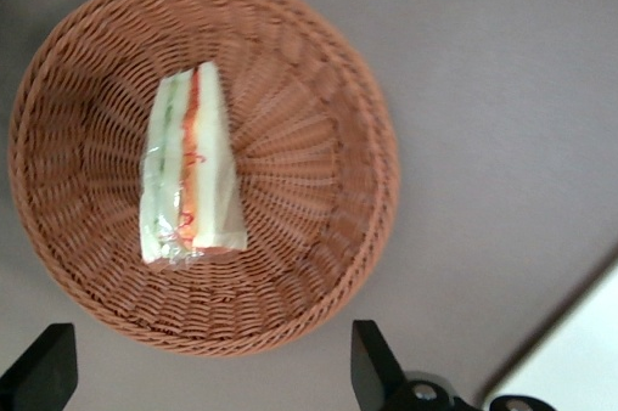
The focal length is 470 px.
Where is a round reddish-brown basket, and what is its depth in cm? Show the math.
Location: (344, 120)
Endpoints: (9, 164), (398, 164)
Size in the image = 398 - 9 = 389 px
True size ≈ 29.0 cm
Distance = focal length · true size / size in the image = 470 · 29.0 / 389 = 35.0 cm
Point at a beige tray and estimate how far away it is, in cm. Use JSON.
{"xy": [600, 364], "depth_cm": 40.8}
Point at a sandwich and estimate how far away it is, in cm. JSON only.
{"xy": [189, 169], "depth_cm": 30.0}
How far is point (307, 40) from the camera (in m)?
0.327
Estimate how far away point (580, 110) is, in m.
0.364
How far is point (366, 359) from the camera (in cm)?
12.8
